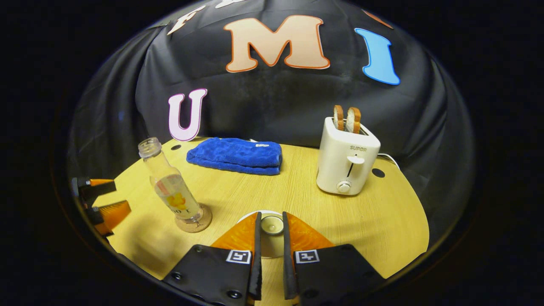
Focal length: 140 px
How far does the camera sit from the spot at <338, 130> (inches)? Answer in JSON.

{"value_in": 10.6}

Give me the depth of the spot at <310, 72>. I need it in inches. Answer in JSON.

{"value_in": 14.5}

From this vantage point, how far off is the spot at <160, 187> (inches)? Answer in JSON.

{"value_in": 6.0}

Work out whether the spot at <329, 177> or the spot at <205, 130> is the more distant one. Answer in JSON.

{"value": "spot at <205, 130>"}

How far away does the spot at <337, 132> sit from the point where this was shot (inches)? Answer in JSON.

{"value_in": 10.2}

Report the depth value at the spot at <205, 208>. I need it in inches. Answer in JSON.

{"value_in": 10.4}

